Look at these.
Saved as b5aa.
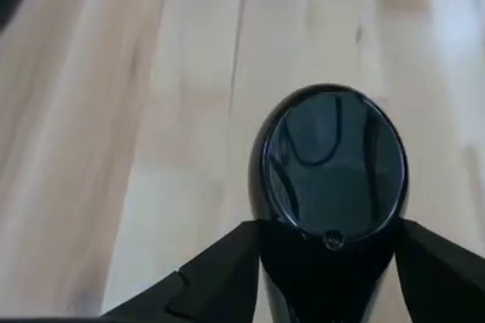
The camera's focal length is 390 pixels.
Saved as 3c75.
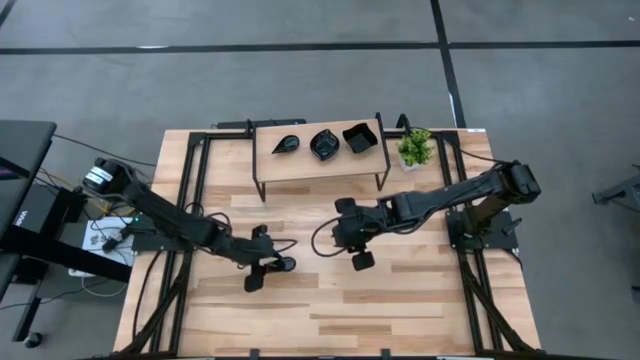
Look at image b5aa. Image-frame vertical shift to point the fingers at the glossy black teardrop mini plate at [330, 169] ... up
